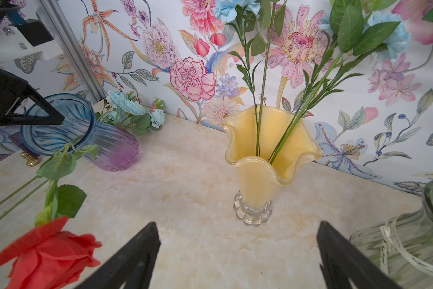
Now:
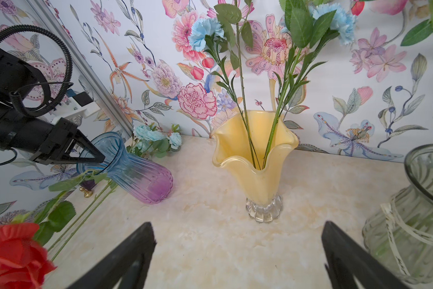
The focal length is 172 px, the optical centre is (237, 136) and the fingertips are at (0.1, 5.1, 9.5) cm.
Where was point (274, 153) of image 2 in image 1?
[299, 162]
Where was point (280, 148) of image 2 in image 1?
[305, 157]
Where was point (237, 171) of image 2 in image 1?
[247, 172]
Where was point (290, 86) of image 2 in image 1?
[321, 91]
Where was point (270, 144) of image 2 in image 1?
[281, 147]
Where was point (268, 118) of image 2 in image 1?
[285, 119]
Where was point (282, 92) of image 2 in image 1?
[308, 95]
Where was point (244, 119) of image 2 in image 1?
[258, 114]
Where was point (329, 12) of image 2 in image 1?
[391, 22]
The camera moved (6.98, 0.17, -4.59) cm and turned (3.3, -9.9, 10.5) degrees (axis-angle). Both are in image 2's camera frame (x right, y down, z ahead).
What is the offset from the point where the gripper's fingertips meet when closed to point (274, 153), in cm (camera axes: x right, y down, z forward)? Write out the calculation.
Match in image 1: (299, 162)
Lens distortion: small
With the camera's turn undone = (299, 162) rotated by (-3.3, 9.9, -10.5) degrees = (341, 159)
Parallax in x = 341 − 274 = 67 px
Pixels from centre = 341 − 237 = 104 px
Depth = (focal length × move right − pixels from centre × move ahead) / parallax = (172 × 6.98 − 104 × (-4.59)) / 67 = (1200.56 − (-477.36)) / 67 = 1677.92 / 67 = 25.0 cm
Right of the camera = (x − centre x) × depth / focal length = (274 − 237) × 25.0 / 172 = 5.4 cm
Down from the camera = (y − centre y) × depth / focal length = (153 − 136) × 25.0 / 172 = 2.5 cm
Offset = (right, down, depth) − fingertips = (5.4, 2.5, 25.0) − (0.1, 5.1, 9.5) = (5.3, -2.6, 15.5) cm
Between the fingers? no
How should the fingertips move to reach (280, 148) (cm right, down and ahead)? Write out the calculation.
Match in image 1: (305, 157)
Lens distortion: small
With the camera's turn undone = (305, 157) rotated by (-3.3, 9.9, -10.5) degrees = (347, 153)
Parallax in x = 347 − 280 = 67 px
Pixels from centre = 347 − 237 = 110 px
Depth = (focal length × move right − pixels from centre × move ahead) / parallax = (172 × 6.98 − 110 × (-4.59)) / 67 = (1200.56 − (-504.9)) / 67 = 1705.46 / 67 = 25.5 cm
Right of the camera ≈ 6.3 cm
Down from the camera ≈ 1.6 cm
Offset = (right, down, depth) − fingertips = (6.3, 1.6, 25.5) − (0.1, 5.1, 9.5) = (6.2, -3.5, 16.0) cm
Between the fingers? no
